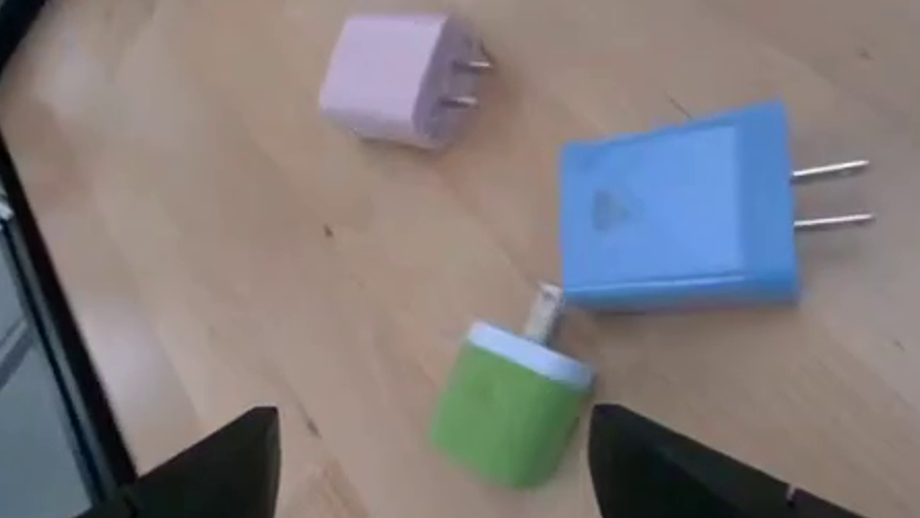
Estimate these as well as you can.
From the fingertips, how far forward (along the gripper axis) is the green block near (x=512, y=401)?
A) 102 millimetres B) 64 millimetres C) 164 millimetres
B
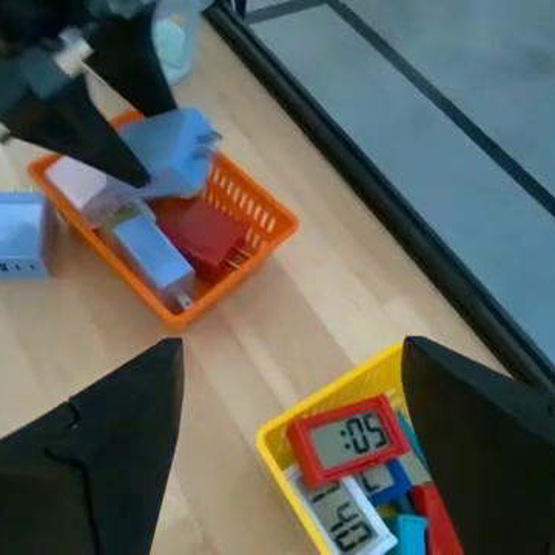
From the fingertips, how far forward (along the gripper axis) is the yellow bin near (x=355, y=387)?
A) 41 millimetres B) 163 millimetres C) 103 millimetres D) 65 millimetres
B
